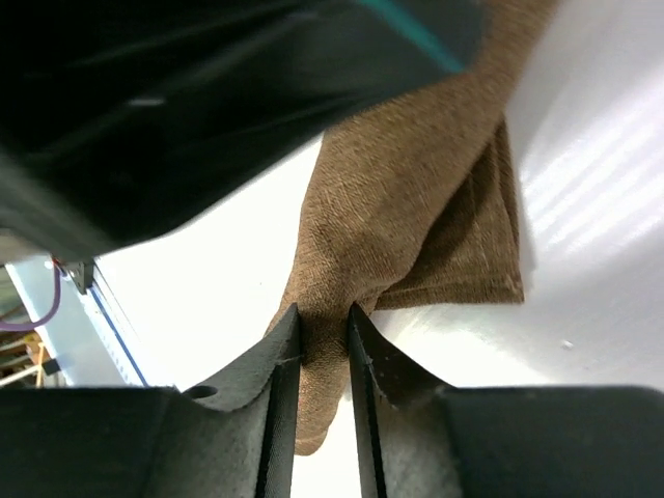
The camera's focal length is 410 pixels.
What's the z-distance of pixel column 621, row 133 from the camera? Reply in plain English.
It's roughly 94 millimetres from the lens.
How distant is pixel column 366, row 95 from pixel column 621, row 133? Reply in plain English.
The distance is about 62 millimetres.
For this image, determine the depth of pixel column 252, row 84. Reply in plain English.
Around 70 millimetres.
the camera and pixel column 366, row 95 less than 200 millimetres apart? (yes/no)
Yes
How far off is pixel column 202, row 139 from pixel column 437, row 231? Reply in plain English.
Close to 84 millimetres.
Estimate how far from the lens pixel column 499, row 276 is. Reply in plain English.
Depth: 123 millimetres.
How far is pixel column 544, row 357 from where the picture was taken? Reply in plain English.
124 millimetres or so.
